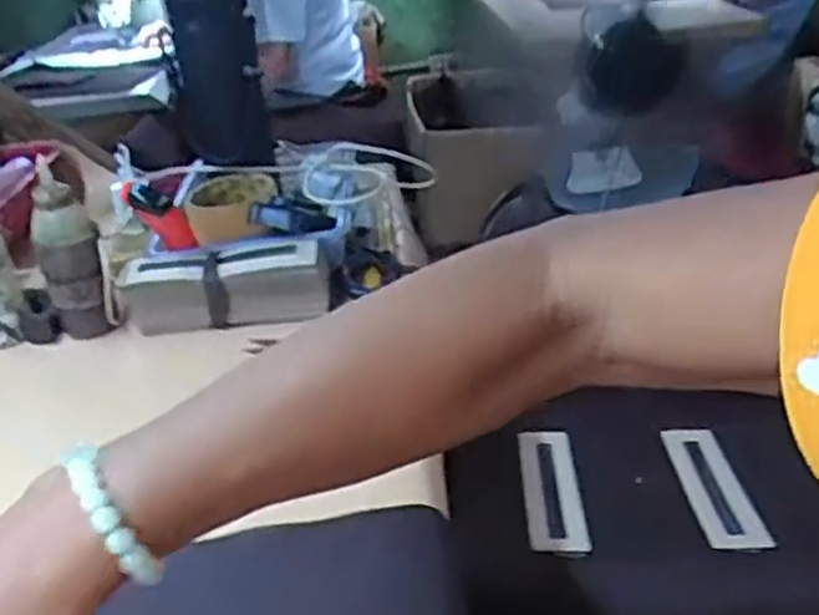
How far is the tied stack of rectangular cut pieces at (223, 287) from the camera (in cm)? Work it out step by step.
Endpoints: (120, 295), (329, 276)
Actual size ≈ 17.2 cm
Apparent size = √((329 − 120)² + (295 − 276)²) = 210 px
Focal length ≈ 840 px
Depth = focal length × actual size ÷ apparent size = 840 × 17.2 ÷ 210 = 68.8 cm
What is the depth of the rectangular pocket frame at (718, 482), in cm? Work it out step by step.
Endpoints: (677, 429), (746, 550)
Actual size ≈ 10.1 cm
Apparent size = √((746 − 677)² + (550 − 429)²) = 139 px
Depth = focal length × actual size ÷ apparent size = 840 × 10.1 ÷ 139 = 61.0 cm
